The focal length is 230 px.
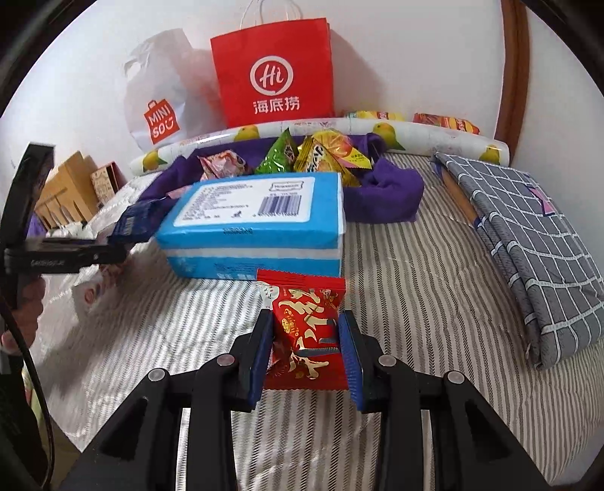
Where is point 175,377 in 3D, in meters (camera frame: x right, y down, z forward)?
(-0.049, 0.045, 0.068)

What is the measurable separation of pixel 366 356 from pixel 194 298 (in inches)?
6.31

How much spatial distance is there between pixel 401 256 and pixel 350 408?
141 millimetres

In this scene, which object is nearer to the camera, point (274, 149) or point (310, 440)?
point (310, 440)

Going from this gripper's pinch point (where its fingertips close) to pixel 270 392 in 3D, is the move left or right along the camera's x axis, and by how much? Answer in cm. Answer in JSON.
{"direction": "left", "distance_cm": 2.4}

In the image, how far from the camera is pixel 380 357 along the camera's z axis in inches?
3.12

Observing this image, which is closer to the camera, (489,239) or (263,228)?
(263,228)

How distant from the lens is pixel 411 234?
22.5 cm

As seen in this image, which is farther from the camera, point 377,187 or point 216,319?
point 377,187

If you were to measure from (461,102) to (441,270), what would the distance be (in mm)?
521

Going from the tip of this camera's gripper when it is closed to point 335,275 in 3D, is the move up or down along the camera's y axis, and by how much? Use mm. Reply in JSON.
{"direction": "up", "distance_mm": 23}

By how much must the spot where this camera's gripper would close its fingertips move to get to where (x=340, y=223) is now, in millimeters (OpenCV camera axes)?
(21, -59, 24)

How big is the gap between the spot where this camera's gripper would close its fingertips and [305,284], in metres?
0.02

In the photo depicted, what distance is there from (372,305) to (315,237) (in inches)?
2.70

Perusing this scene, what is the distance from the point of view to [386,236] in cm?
22.4

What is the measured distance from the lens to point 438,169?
1.013ft

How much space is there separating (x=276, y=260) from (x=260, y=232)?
27 millimetres

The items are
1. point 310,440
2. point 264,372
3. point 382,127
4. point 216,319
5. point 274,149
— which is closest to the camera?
point 264,372

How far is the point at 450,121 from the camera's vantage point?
394mm

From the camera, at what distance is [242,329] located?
16.3 centimetres

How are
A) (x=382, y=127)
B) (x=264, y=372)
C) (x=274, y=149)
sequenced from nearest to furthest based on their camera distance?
(x=264, y=372) < (x=274, y=149) < (x=382, y=127)

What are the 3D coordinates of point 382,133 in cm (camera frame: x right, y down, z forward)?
(13.2, -21.6, 35.0)

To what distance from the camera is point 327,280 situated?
0.14m

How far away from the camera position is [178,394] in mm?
62

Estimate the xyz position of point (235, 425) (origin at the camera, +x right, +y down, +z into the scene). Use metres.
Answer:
(-0.045, 0.106, 0.113)

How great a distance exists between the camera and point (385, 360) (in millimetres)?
77

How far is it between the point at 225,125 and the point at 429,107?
1.611 ft
